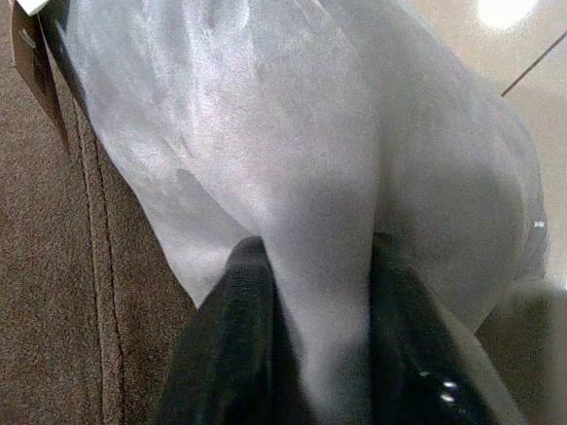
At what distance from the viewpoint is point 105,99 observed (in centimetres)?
13.8

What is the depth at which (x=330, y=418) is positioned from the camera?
0.068 m

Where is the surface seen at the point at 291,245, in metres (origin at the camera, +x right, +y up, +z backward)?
(0.001, -0.006, -0.074)

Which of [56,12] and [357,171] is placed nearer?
[357,171]

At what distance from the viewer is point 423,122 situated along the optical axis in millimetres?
110

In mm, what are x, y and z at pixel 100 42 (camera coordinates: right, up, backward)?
(-60, 56, -130)

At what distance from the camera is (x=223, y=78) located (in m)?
0.088

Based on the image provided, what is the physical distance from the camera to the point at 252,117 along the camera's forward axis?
0.083 meters

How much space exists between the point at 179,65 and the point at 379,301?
7.4 cm

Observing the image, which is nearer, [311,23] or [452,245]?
[311,23]

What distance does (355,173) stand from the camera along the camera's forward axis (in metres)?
0.077

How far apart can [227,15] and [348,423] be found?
0.291ft

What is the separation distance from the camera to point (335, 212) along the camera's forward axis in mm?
74

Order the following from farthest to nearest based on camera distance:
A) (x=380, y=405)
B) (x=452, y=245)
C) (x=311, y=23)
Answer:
(x=452, y=245), (x=311, y=23), (x=380, y=405)

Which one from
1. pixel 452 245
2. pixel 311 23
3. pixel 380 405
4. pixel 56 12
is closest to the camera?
pixel 380 405

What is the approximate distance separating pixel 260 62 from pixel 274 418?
2.72 inches

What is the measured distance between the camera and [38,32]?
15.2 centimetres

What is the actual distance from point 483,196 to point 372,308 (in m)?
0.069

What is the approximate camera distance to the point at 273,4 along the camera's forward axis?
0.292 feet

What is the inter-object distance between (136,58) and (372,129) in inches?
3.01

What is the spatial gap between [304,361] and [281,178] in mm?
34

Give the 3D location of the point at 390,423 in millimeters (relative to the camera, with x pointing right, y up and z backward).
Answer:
(17, -34, -64)
